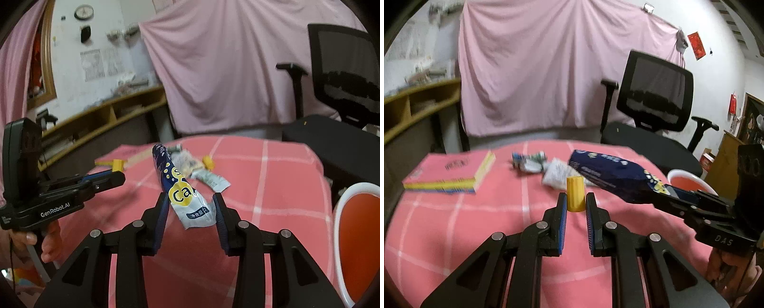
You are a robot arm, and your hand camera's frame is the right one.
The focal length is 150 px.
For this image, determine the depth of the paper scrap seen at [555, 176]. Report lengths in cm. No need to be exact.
Its depth is about 23cm.
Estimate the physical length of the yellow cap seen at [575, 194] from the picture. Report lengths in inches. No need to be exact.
around 1in
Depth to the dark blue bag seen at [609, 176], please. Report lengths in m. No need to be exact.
Estimated at 0.15m.
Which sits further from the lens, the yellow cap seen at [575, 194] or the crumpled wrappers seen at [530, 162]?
The crumpled wrappers is more distant.
